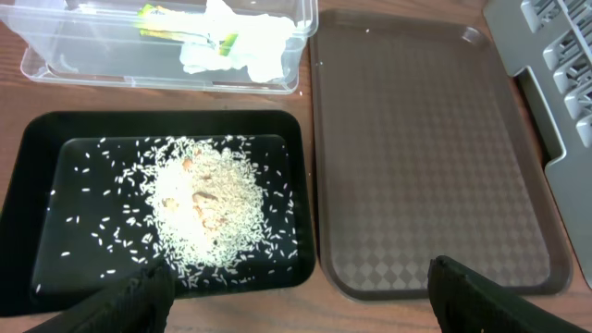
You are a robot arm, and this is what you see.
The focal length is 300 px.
> Is the gripper currently to the right of the black tray at pixel (65, 133), so that it must move left?
Yep
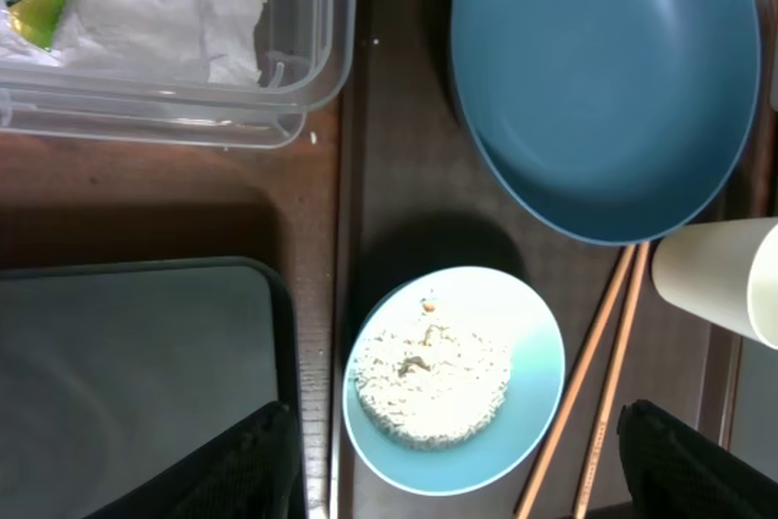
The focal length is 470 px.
> Is the gripper currently to the right of the rice at pixel (431, 369), so that it must move left?
Yep
